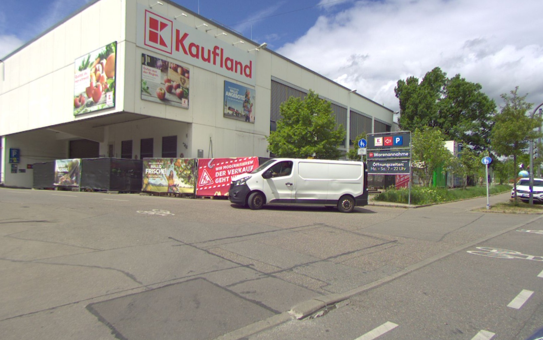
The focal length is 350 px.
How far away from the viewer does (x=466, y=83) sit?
51.3m

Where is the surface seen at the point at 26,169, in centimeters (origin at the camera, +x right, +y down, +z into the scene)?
(-2357, -10, 3219)

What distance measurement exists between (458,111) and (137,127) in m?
54.5

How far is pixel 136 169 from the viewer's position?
66.7 ft

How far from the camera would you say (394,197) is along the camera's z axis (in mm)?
19406

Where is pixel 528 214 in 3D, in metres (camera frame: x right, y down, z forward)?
(10.77, 1.79, 15.96)

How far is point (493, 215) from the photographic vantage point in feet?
47.9

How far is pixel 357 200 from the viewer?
1388 cm

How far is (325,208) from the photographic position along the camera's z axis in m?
14.2

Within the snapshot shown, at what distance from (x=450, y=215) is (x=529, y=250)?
6.00m

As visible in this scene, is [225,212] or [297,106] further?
[297,106]

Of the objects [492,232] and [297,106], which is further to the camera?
[297,106]

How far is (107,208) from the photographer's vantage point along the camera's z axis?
10551 millimetres

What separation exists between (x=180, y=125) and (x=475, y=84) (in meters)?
44.9

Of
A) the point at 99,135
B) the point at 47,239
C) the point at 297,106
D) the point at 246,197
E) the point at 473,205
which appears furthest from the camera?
the point at 99,135

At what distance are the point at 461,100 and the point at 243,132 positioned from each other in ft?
133

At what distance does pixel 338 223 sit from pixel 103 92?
16.0 metres

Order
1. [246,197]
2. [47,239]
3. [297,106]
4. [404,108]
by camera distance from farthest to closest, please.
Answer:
[404,108] > [297,106] > [246,197] > [47,239]

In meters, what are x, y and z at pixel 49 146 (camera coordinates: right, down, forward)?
(-22.36, -2.30, 33.91)

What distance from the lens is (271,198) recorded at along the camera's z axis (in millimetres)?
13062

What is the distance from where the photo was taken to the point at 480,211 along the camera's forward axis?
15698mm

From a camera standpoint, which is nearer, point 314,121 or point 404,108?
point 314,121

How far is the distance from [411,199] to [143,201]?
12.0 m
